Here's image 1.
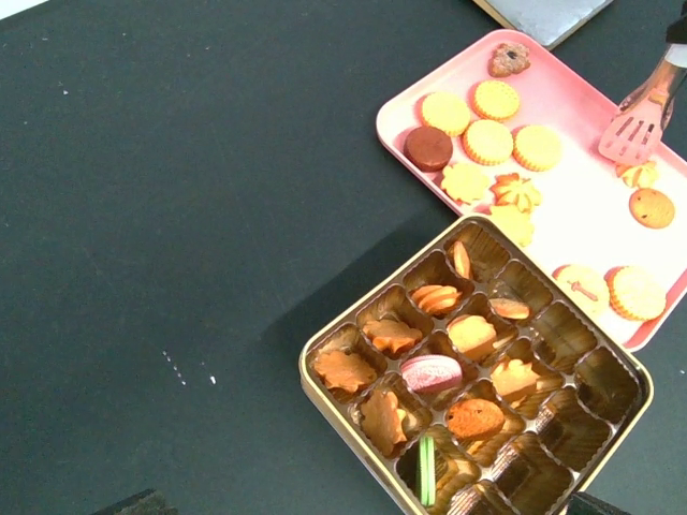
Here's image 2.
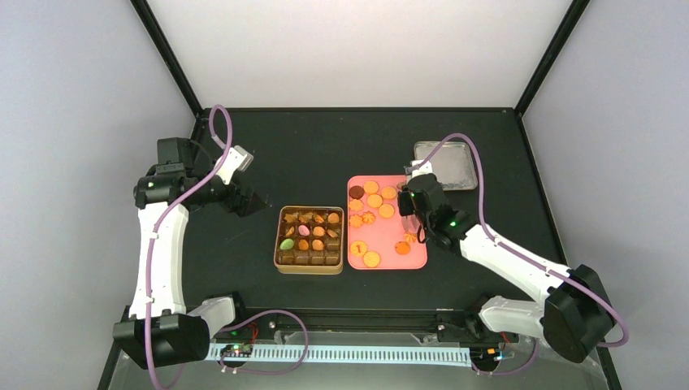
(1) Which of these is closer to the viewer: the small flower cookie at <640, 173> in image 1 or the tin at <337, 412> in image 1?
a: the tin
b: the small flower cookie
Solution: a
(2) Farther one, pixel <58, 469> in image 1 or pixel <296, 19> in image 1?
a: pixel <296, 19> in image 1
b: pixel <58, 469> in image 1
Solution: a
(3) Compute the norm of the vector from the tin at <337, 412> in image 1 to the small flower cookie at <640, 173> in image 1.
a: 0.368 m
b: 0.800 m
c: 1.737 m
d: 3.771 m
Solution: a
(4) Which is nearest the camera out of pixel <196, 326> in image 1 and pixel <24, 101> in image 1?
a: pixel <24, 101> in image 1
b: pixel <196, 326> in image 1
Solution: b
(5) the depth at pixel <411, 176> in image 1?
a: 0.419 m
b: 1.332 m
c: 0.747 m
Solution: a
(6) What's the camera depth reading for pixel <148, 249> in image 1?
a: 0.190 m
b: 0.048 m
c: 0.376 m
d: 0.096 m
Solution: c
